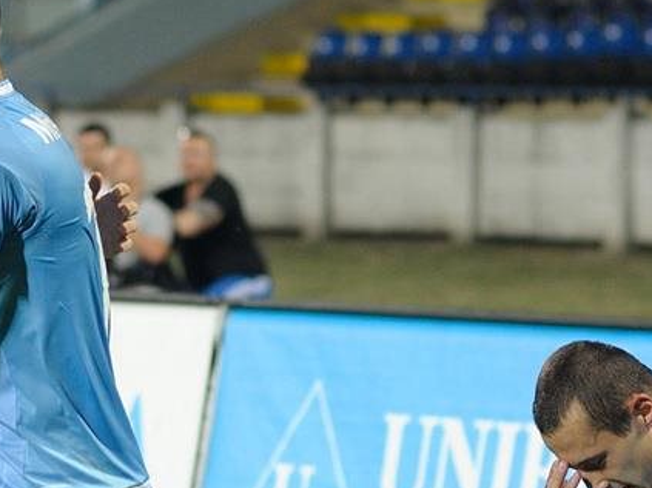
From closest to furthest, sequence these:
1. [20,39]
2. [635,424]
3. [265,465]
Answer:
[635,424] → [265,465] → [20,39]

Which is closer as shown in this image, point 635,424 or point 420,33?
point 635,424

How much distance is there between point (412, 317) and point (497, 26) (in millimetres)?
17456

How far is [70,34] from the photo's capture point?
3275cm

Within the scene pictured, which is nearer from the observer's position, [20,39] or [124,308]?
[124,308]

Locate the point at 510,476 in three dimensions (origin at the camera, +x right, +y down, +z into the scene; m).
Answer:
(0.76, 0.96, 10.96)

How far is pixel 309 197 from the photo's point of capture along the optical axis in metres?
27.6

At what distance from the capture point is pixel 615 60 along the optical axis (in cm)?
2666

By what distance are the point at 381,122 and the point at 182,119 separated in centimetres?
237

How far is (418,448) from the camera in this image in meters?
11.2

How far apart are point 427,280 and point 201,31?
945 centimetres

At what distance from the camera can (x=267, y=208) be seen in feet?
91.5

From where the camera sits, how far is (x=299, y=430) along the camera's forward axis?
1153 centimetres

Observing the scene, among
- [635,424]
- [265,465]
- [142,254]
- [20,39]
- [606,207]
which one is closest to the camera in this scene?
[635,424]

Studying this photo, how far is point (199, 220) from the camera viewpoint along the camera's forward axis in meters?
16.9

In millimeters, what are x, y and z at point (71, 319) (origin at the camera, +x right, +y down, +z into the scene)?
(-503, 149, 5226)

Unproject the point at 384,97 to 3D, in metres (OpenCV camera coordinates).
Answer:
(0.62, -1.55, 28.16)

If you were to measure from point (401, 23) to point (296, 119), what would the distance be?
455 cm

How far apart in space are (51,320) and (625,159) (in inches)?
806

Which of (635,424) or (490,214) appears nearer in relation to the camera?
(635,424)

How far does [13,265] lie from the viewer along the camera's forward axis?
518 centimetres

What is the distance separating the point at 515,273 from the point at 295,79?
8020 mm

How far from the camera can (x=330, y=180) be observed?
2756cm
